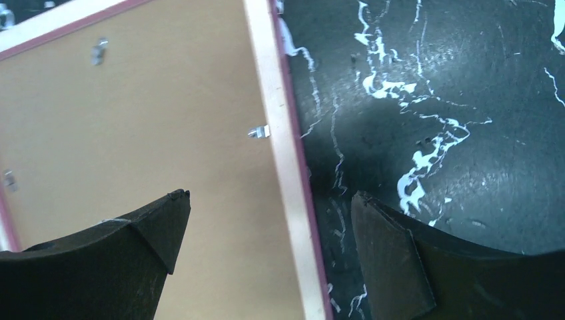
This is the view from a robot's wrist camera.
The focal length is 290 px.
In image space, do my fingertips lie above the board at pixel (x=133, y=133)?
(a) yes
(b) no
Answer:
b
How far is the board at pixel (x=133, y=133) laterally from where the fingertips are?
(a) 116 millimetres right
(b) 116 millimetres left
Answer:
b
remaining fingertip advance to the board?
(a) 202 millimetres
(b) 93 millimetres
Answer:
b
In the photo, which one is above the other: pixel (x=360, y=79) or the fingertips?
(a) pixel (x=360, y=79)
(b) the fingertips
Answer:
a
